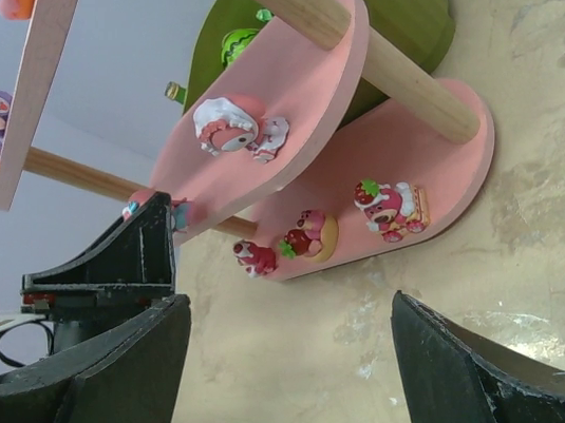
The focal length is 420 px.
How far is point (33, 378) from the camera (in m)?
0.075
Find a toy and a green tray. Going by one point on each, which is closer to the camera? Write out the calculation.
Toy: at (231, 123), depth ≈ 26.9 cm
Green tray: at (414, 21), depth ≈ 41.6 cm
Comparison: 26.9 < 41.6
Closer: toy
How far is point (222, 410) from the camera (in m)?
0.636
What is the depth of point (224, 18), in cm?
67.1
